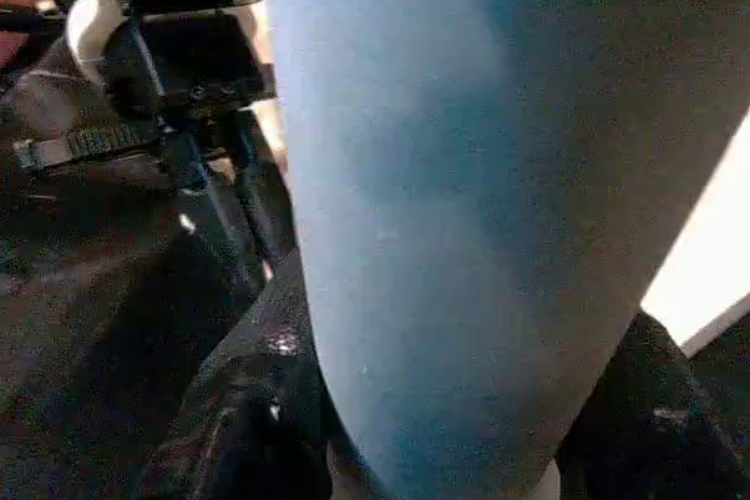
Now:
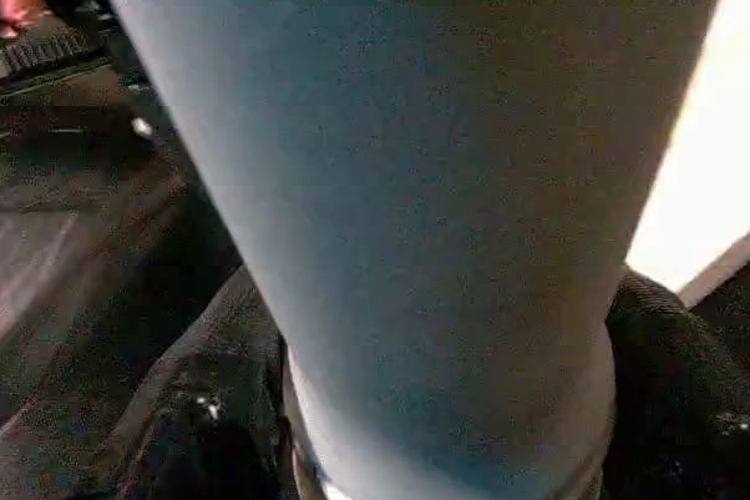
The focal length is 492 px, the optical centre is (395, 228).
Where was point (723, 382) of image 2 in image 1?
on the gripper
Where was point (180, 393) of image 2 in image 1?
on the gripper
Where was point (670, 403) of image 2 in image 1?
on the gripper
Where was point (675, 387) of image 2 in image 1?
on the gripper
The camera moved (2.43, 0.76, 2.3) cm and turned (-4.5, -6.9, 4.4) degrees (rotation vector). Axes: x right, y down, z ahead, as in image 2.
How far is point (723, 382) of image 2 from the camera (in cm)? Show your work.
Same point in image 1: it moves with the camera, so can't triangulate
Estimated depth ~ 6.5 cm
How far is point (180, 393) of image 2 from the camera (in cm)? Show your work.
Same point in image 1: it moves with the camera, so can't triangulate
Estimated depth ~ 6.4 cm
